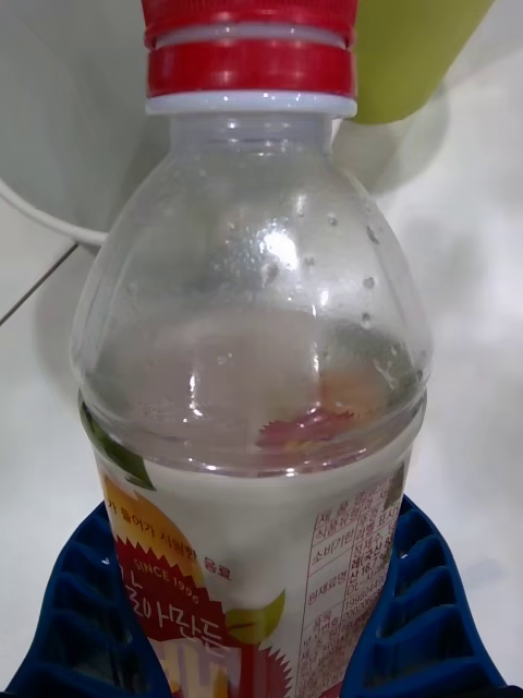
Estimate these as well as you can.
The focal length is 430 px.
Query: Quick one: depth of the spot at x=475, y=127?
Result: Relative to the camera, the spot at x=475, y=127 sits at a depth of 47.3 centimetres.
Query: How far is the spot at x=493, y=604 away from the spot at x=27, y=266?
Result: Straight-line distance, the spot at x=493, y=604 to the spot at x=27, y=266: 55.5 centimetres.
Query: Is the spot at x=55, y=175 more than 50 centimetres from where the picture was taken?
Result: no
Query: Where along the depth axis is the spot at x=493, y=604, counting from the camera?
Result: The distance between the lens and the spot at x=493, y=604 is 39.1 centimetres.
